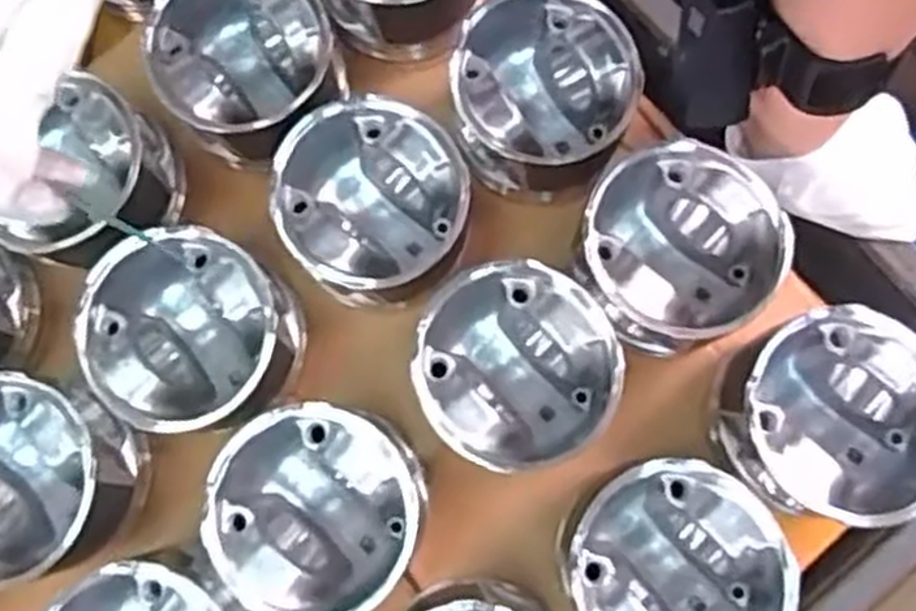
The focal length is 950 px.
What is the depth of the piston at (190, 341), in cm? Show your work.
Opposite edges: (73, 329), (305, 329)
Actual span ≈ 11.6 cm
Apparent span = 305 − 73 = 232 px
Depth = focal length × actual span ÷ apparent span = 950 × 11.6 ÷ 232 = 47.5 cm
